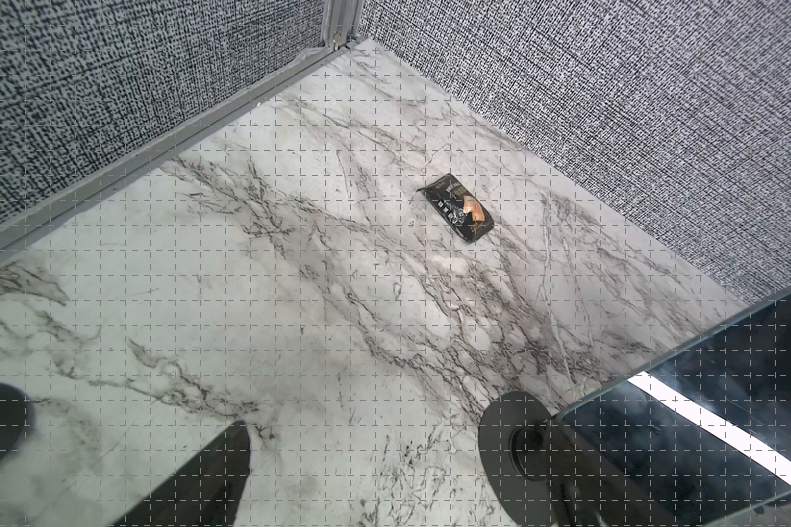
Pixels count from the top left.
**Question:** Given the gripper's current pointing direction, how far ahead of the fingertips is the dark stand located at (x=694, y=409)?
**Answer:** Approximately 4.3 cm

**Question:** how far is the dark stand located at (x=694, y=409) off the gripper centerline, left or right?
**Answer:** 15.6 cm right

